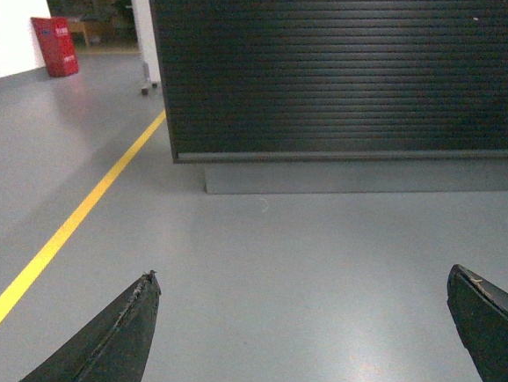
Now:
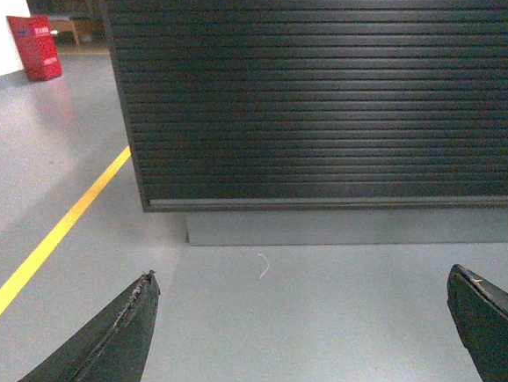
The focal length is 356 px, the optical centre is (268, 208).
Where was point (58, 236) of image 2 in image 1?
[98, 195]
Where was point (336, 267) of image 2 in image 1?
[329, 211]
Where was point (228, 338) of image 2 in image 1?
[244, 256]
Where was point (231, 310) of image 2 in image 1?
[245, 238]
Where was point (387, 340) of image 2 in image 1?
[367, 256]
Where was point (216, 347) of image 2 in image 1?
[235, 261]
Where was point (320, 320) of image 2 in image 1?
[315, 244]
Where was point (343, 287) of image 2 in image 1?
[334, 224]
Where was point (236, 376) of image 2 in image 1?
[251, 278]
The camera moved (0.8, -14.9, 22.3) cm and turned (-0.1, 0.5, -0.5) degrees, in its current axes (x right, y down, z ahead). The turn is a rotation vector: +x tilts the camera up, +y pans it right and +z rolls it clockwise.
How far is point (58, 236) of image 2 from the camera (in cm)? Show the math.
Match in image 1: (98, 195)
Lens distortion: small
Without the rotation = (98, 195) rotated by (0.1, -0.5, 0.5) degrees = (94, 193)
Shift in y = 193 − 236 = -43 px
Pixels from centre = 193 − 208 = -15 px
Depth = (focal length × move down − pixels from centre × move ahead) / shift = (356 × (-14.9) − (-15) × 22.3) / (-43) = (-5304.4 − (-334.5)) / (-43) = -4969.9 / (-43) = 115.6 cm
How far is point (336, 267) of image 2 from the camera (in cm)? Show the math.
Match in image 1: (329, 211)
Lens distortion: small
Without the rotation = (329, 211) rotated by (0.1, -0.5, 0.5) degrees = (326, 211)
Shift in y = 211 − 267 = -56 px
Pixels from centre = 211 − 208 = 3 px
Depth = (focal length × move down − pixels from centre × move ahead) / shift = (356 × (-14.9) − 3 × 22.3) / (-56) = (-5304.4 − 66.9) / (-56) = -5371.3 / (-56) = 95.9 cm
